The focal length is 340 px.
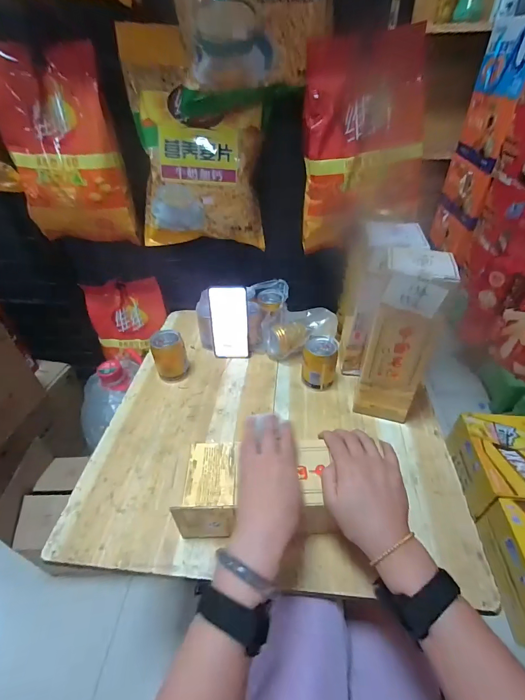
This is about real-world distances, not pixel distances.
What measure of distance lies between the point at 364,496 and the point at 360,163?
589mm

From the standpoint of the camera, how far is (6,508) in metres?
0.772

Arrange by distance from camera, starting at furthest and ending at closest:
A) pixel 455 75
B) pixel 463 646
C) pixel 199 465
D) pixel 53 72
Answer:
pixel 455 75
pixel 53 72
pixel 199 465
pixel 463 646

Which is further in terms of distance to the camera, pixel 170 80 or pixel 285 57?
pixel 170 80

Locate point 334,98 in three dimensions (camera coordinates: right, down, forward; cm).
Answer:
(12.7, -44.2, 59.2)

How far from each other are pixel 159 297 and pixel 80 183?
31.2 cm

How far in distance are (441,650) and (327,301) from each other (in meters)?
0.680

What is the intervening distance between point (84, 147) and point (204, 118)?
249 mm

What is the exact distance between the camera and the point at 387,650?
44.9cm

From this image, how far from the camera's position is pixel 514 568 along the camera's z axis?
793 millimetres

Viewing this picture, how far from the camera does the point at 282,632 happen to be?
0.397 m

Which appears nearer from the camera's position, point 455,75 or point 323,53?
point 323,53

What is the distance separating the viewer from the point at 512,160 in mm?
1263

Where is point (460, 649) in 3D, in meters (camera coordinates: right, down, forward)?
(0.176, 0.266, 0.299)

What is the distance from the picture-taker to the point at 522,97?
4.007ft

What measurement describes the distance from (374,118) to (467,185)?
125.6 cm

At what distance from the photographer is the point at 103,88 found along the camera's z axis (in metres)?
0.625

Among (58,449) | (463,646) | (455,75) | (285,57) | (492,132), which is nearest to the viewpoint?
(463,646)

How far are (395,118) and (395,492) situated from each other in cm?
63.4

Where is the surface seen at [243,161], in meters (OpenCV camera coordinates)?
(-0.036, -0.371, 0.663)

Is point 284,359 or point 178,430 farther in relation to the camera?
point 284,359

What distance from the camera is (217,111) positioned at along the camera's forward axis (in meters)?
0.627

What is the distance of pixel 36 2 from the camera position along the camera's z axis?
0.552m
